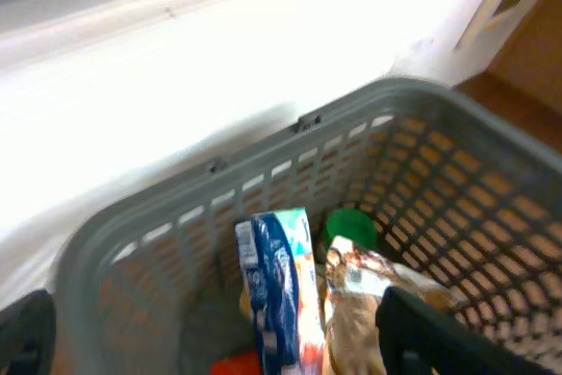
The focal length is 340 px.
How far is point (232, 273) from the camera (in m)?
0.482
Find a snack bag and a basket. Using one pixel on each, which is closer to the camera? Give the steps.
Snack bag: pixel (272, 233), depth ≈ 36.5 cm
Basket: pixel (400, 154), depth ≈ 42.2 cm
Compare the depths: 36.5 < 42.2
Closer: snack bag
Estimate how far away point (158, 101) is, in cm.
36.6
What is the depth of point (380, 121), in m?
0.398
